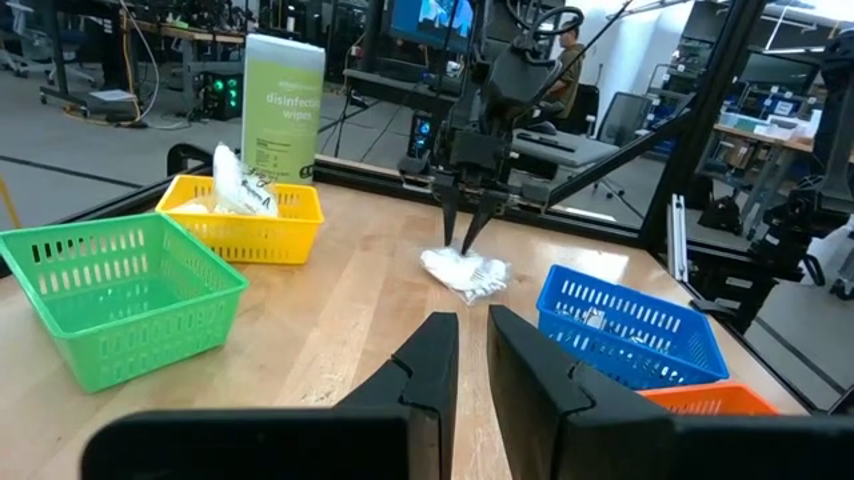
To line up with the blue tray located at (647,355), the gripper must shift right.
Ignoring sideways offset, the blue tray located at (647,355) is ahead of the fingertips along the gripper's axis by 200 mm.
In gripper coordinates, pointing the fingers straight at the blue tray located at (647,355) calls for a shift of 164 mm right and 147 mm down.
